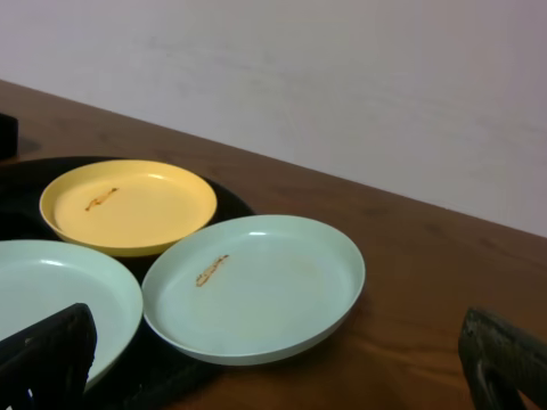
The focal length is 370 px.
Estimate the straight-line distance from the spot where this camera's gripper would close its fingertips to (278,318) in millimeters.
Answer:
213

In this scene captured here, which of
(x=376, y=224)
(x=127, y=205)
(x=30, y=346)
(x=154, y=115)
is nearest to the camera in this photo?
(x=30, y=346)

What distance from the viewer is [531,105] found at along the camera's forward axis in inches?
19.94

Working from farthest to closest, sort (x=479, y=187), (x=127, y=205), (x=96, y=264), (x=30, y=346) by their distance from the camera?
(x=479, y=187) → (x=127, y=205) → (x=96, y=264) → (x=30, y=346)

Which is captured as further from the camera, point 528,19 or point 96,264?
point 528,19

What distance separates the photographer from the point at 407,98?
54.7 centimetres

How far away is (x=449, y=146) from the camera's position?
1.834 ft

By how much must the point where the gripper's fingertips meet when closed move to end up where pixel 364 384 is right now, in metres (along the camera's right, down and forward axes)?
(0.070, 0.103, 0.187)

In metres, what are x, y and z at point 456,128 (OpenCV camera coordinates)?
(0.271, -0.114, 0.545)

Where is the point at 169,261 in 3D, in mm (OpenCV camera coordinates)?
(-97, 52, 343)

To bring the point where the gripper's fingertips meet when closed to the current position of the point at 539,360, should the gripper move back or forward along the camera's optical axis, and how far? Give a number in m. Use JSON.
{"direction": "back", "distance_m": 0.021}

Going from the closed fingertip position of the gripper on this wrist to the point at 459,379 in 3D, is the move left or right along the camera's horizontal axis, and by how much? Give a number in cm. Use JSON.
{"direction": "right", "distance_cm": 15.3}

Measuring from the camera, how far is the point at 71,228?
37.4cm

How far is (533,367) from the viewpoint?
0.074 meters

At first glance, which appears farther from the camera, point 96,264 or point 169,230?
point 169,230

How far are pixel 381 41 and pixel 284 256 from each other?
0.355 m

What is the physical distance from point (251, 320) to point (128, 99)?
1.782ft

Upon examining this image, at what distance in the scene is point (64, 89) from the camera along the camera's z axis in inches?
28.08

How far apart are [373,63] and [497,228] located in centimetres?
31.2

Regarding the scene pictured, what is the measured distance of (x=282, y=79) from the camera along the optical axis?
586 mm

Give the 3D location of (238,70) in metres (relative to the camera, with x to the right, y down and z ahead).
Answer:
(-0.057, -0.219, 0.599)

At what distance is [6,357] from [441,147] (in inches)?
23.45

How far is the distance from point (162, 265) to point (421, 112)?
16.99 inches

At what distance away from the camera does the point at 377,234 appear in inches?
18.92

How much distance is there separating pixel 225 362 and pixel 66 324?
0.623 feet

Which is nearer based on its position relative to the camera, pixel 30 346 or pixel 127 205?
pixel 30 346

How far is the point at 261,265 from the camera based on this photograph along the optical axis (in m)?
0.356
